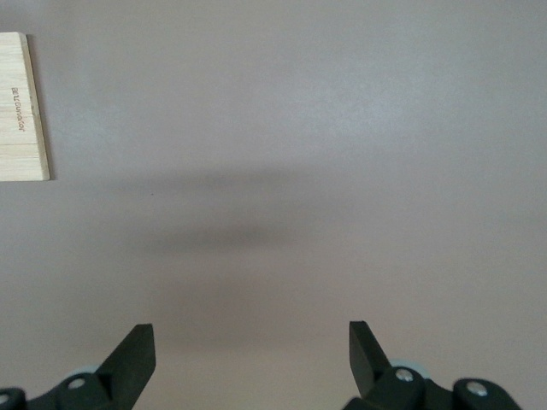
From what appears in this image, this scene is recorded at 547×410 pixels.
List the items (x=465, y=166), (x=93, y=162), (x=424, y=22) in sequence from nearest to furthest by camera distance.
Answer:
(x=424, y=22) → (x=465, y=166) → (x=93, y=162)

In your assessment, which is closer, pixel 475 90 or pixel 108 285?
pixel 475 90

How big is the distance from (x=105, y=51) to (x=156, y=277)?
1.302 ft

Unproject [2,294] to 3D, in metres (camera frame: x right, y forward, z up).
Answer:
(-0.543, 0.651, -0.175)

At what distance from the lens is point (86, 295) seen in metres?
0.635

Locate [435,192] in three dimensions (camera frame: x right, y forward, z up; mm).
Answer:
(261, 538, 22)

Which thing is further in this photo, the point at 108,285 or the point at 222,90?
the point at 108,285

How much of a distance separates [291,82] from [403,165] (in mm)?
223

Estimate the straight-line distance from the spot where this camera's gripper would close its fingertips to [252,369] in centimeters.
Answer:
54.0

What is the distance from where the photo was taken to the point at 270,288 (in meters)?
0.599

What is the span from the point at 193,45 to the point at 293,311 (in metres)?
0.483

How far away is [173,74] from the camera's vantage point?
0.534 meters

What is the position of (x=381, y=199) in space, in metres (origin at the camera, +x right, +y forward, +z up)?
(0.176, 0.548, 0.011)

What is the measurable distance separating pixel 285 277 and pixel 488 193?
1.190ft

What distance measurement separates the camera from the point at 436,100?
508 millimetres

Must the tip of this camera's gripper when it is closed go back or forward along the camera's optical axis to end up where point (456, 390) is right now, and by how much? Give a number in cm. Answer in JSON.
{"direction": "back", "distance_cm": 6.6}

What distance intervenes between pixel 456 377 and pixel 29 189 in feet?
2.809

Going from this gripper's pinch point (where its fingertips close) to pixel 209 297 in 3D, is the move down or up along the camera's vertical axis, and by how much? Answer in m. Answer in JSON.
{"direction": "down", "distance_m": 0.110}

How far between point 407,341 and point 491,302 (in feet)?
0.522

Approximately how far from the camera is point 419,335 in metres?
0.592

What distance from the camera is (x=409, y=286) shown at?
1.887 ft

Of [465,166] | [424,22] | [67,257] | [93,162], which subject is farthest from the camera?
[67,257]

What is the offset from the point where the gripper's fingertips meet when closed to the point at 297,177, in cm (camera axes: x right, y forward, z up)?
(4.8, 38.8, 10.8)

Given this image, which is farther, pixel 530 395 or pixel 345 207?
pixel 530 395

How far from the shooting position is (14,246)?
625 mm

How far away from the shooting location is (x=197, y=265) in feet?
1.973

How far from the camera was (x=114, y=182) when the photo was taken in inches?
22.89
